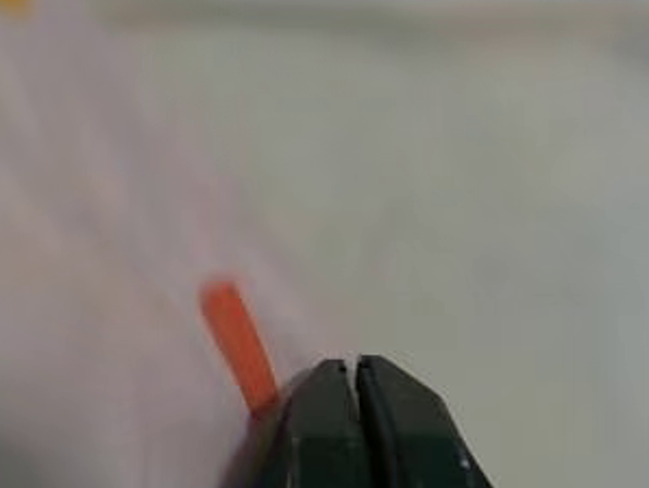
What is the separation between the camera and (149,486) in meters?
0.082

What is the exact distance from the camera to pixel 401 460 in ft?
0.262

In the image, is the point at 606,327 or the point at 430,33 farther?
the point at 430,33

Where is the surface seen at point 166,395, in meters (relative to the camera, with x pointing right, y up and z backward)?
(-0.016, -0.016, -0.090)

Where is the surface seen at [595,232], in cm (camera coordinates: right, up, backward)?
(6.7, 0.3, -22.7)

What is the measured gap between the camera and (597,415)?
194 mm

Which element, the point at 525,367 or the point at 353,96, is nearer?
the point at 525,367

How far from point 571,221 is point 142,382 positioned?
0.162 meters

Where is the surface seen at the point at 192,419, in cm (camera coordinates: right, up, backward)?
(-1.4, -1.8, -9.1)

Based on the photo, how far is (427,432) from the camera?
8.4 centimetres

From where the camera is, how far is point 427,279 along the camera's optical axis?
0.670 feet

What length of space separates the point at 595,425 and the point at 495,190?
2.57 inches

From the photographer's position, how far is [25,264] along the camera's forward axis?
84 mm

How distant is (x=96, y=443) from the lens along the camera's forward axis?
3.19 inches

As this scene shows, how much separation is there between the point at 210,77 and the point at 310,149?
0.108 ft

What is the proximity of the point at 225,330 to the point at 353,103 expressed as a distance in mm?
140

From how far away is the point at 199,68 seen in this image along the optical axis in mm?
229

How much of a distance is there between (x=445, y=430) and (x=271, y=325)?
3.5 cm

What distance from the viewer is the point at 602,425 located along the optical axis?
193 mm

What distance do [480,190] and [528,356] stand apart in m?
0.048
